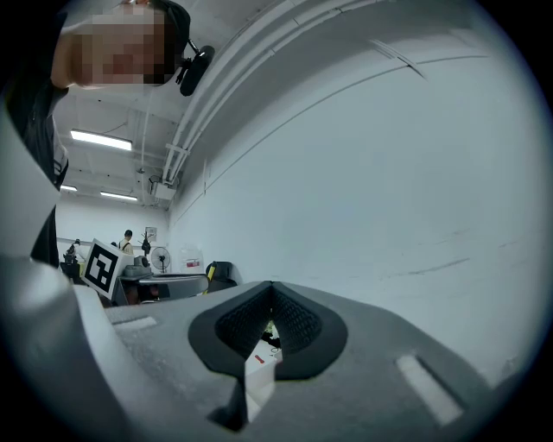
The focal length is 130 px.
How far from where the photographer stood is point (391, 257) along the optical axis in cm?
41.9

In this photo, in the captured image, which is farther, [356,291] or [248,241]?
[248,241]

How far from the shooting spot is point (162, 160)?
2.454 metres

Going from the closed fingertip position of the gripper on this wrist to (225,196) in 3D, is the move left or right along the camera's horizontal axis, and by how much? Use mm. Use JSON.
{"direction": "left", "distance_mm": 502}

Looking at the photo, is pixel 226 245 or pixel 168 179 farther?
pixel 168 179

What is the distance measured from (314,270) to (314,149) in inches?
27.40

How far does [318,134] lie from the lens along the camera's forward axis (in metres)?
0.707

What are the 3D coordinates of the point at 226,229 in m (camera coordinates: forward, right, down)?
(1.261, -0.464, 0.112)

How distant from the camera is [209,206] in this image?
5.329 ft

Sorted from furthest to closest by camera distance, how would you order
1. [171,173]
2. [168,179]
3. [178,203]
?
[178,203]
[168,179]
[171,173]

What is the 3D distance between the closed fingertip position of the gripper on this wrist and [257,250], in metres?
0.856

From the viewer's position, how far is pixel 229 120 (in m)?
1.685

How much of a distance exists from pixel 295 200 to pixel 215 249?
1103 millimetres

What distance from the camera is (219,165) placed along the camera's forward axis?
1587 millimetres

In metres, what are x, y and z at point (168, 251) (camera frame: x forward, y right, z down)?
(4.204, -4.055, 1.310)

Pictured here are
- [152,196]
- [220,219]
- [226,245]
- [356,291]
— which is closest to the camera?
[356,291]

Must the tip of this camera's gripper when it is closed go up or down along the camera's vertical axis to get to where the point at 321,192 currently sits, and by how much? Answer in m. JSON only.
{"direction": "up", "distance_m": 0.193}

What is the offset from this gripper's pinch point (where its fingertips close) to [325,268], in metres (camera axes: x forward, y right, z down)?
(0.500, 0.268, 0.199)

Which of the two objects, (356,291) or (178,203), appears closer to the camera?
(356,291)

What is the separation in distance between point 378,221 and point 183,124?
2.123 m

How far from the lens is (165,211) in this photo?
467.4 cm

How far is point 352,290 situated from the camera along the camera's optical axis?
0.503 m

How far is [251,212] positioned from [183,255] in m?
1.251

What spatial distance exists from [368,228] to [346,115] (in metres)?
0.656

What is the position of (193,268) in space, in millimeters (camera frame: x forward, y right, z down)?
(1530, -1076, 685)

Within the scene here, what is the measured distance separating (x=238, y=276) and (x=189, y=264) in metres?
0.943

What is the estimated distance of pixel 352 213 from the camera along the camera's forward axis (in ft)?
1.817
